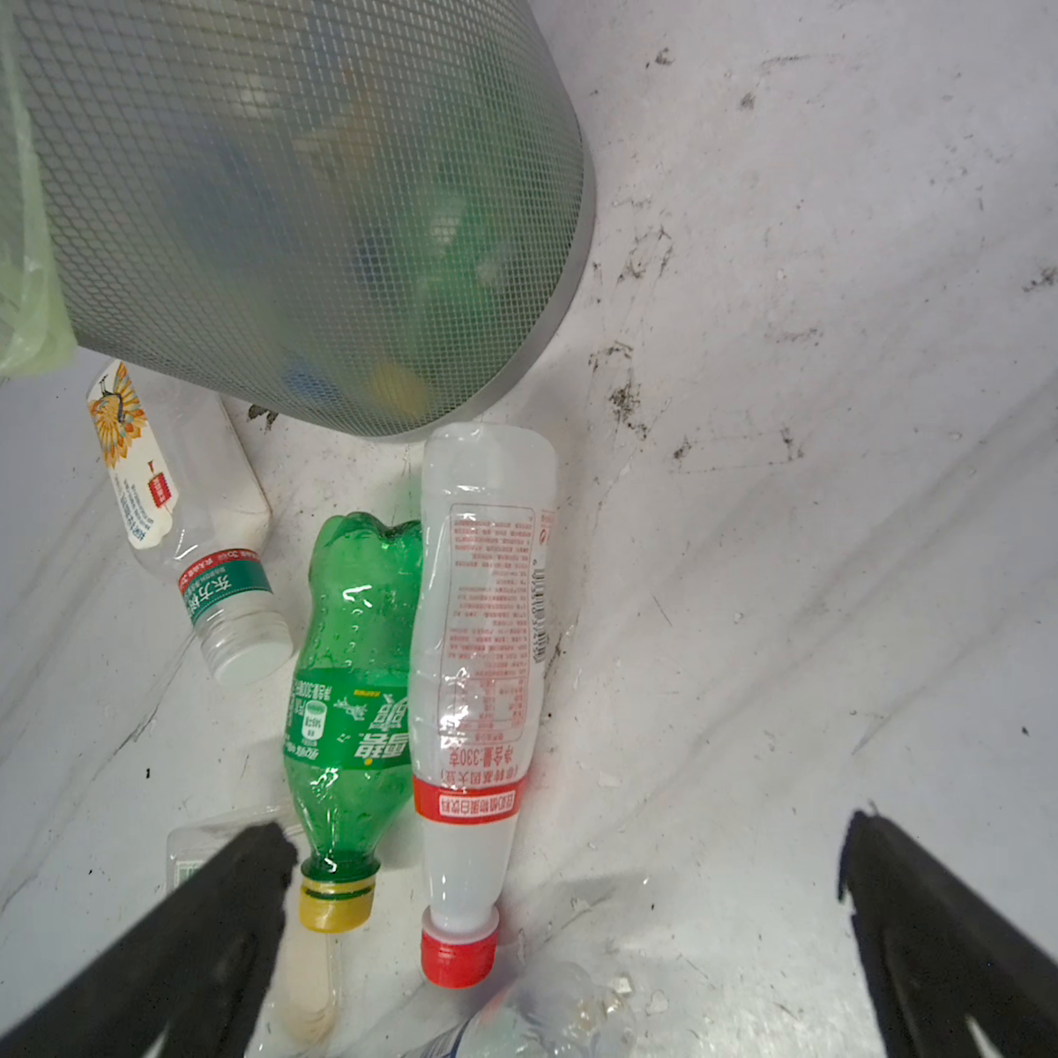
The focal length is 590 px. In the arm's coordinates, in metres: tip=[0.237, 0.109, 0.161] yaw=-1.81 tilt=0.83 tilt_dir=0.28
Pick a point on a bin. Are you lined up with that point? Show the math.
Bin: at (290, 182)
Where the gripper would land if lowered straight down: (754, 749)
Offset right in the picture ≈ -0.094 m
Offset up in the picture ≈ 0.156 m
Picture right, in the arm's axes = (cos(yaw), sin(yaw)) = (cos(-1.81), sin(-1.81)) = (-0.237, -0.972)
Picture up, in the arm's axes = (-sin(yaw), cos(yaw)) = (0.972, -0.237)
Move = offset right · picture right + offset up · picture up = -0.094 · (-0.237, -0.972) + 0.156 · (0.972, -0.237) = (0.174, 0.054) m
Target = tip + move = (0.237, 0.109) + (0.174, 0.054) = (0.411, 0.163) m
Distance to move = √(0.174² + 0.054²) = 0.182 m
Lined up (within 0.02 m)? 0.182 ≥ 0.02, so no
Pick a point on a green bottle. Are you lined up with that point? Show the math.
Green bottle: at (355, 677)
Where the gripper would land if lowered straight down: (754, 749)
Offset right in the picture ≈ -0.148 m
Offset up in the picture ≈ 0.023 m
Picture right, in the arm's axes = (cos(yaw), sin(yaw)) = (cos(-1.81), sin(-1.81)) = (-0.237, -0.972)
Picture up, in the arm's axes = (-sin(yaw), cos(yaw)) = (0.972, -0.237)
Move = offset right · picture right + offset up · picture up = -0.148 · (-0.237, -0.972) + 0.023 · (0.972, -0.237) = (0.057, 0.138) m
Target = tip + move = (0.237, 0.109) + (0.057, 0.138) = (0.294, 0.247) m
Distance to move = √(0.057² + 0.138²) = 0.149 m
Lined up (within 0.02 m)? 0.149 ≥ 0.02, so no
